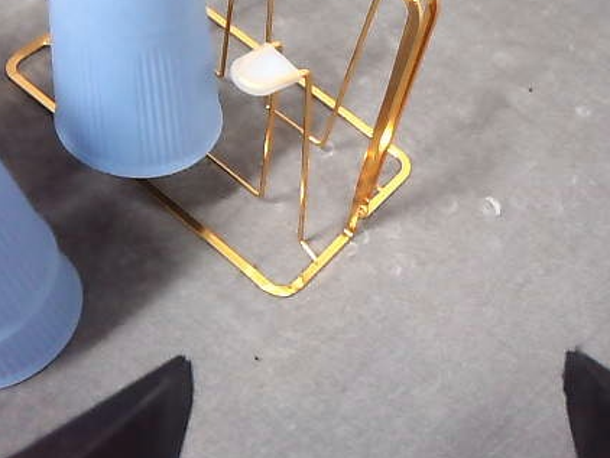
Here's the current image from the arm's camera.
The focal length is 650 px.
(1) Robot, how far forward along the tool axis is the holder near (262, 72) from your fingertips? (in millimetres)
Solution: 145 mm
(2) Robot, how far forward along the tool axis is the blue cup near (138, 98) from your fingertips? (in millimetres)
Solution: 185 mm
(3) What is the lateral distance, with direction, from the gripper tips to the blue cup near (138, 98)? (in millimetres)
Solution: left by 107 mm
